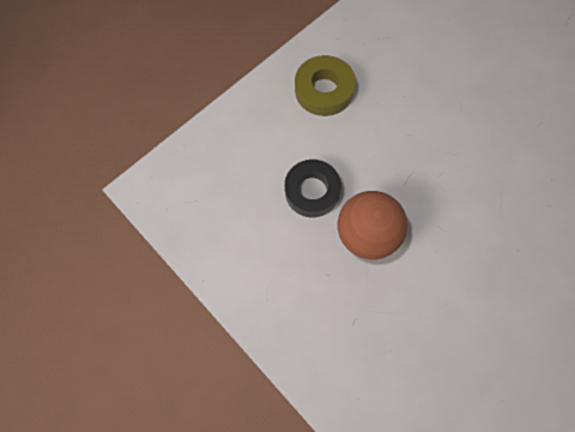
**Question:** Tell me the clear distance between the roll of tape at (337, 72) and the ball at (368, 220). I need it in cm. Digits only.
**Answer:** 11.5

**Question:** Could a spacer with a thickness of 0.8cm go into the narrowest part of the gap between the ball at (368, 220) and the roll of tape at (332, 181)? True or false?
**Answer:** true

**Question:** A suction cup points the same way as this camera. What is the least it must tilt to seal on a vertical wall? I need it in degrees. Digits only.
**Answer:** 72

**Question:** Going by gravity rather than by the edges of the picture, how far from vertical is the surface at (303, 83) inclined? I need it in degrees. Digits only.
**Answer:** 90

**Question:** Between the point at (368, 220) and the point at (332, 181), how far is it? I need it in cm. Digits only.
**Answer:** 7.8

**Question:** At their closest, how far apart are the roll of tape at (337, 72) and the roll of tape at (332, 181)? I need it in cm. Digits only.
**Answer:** 6.6

